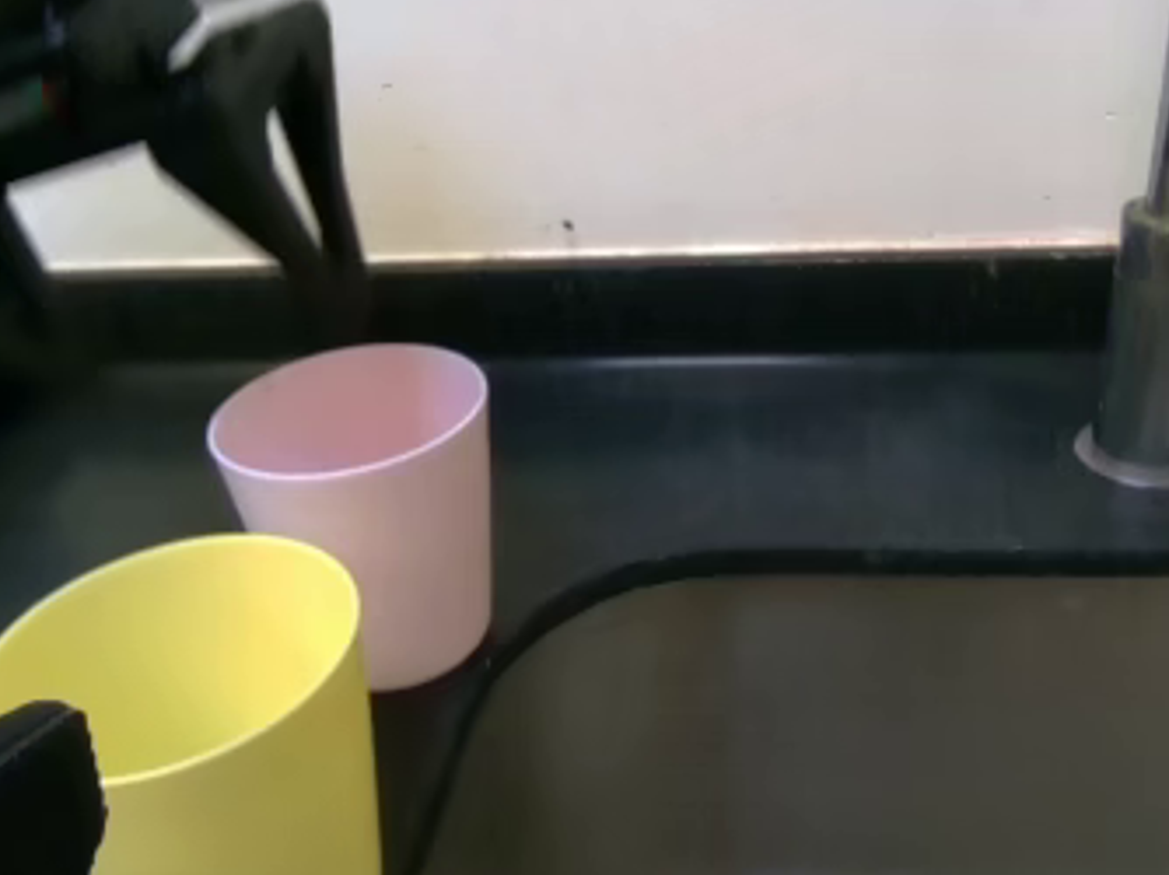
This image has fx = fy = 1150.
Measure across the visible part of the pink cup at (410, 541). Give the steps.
Physical span ≈ 9.9 cm
Edge pixels: (317, 355), (467, 656)
Apparent span = √((467 - 317)² + (656 - 355)²) = 336 px
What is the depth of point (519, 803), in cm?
35.5
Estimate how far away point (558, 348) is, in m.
0.515
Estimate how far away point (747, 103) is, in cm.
47.2
